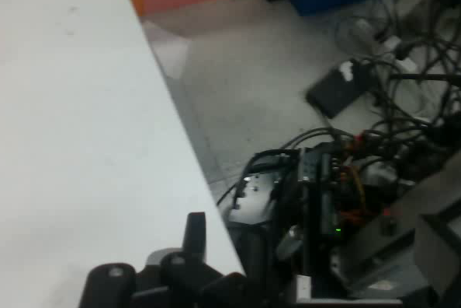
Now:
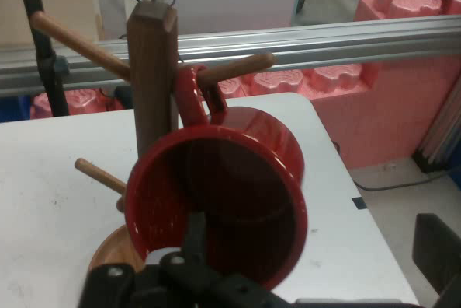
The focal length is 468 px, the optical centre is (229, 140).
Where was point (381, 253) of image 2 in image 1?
[130, 23]
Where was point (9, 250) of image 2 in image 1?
out of view
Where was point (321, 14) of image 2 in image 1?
out of view
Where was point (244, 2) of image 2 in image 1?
out of view
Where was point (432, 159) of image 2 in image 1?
out of view
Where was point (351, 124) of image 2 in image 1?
out of view
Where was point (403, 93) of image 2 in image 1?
out of view
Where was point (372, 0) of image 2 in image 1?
out of view
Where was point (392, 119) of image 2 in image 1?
out of view
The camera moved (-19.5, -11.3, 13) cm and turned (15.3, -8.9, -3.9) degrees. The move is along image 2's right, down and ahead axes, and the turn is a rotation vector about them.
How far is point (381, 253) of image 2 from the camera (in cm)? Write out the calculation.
In image 1: (130, 23)
Lens distortion: small
With the camera's turn undone = (130, 23) rotated by (-15.3, 8.9, 3.9) degrees = (210, 148)
Parallax in x = 210 - 381 = -171 px
Pixels from centre = 210 - 229 = -19 px
Depth = (focal length · move right - pixels from centre · move ahead) / parallax = (468 · (-19.5) - (-19) · 13) / (-171) = (-9126 - (-247)) / (-171) = -8879 / (-171) = 51.9 cm
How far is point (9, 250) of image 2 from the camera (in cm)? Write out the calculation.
In image 1: out of view, so can't triangulate
Estimated depth ≈ 49.4 cm
